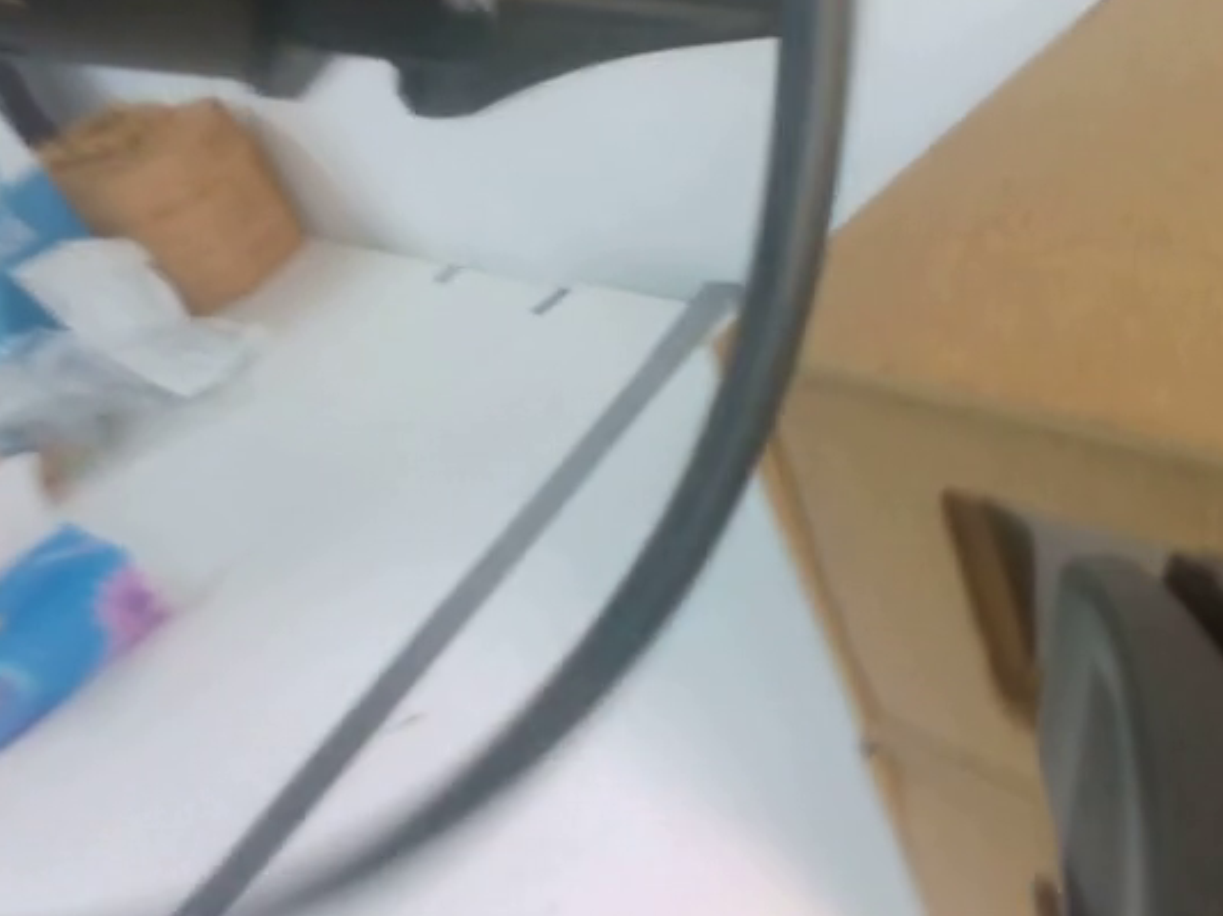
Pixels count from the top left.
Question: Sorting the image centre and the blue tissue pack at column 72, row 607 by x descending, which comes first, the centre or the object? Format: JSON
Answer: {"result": "the centre"}

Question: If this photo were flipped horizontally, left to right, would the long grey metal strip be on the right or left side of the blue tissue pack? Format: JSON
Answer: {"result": "left"}

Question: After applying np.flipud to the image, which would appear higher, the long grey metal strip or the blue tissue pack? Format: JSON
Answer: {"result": "the long grey metal strip"}

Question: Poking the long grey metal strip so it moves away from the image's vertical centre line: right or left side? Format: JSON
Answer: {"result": "right"}

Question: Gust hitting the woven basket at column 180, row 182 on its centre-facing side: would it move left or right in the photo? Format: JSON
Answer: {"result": "left"}

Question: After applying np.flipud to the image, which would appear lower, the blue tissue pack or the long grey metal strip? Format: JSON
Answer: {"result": "the blue tissue pack"}

